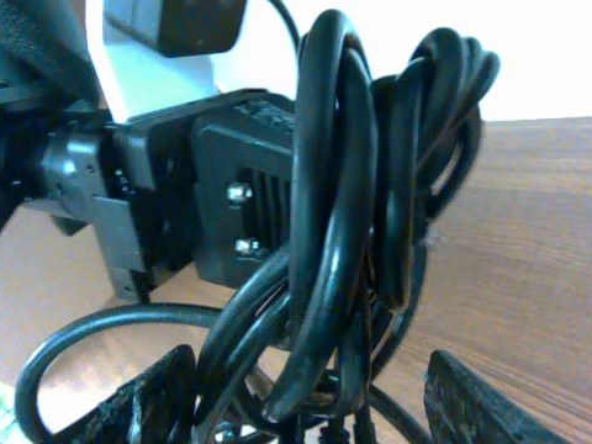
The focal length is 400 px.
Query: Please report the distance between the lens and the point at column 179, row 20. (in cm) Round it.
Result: 13
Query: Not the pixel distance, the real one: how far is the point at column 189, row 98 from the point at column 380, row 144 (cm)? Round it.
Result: 12
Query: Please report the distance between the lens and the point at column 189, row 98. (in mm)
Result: 166
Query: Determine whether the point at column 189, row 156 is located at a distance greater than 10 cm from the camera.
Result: yes
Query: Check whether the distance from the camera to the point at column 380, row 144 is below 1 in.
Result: no
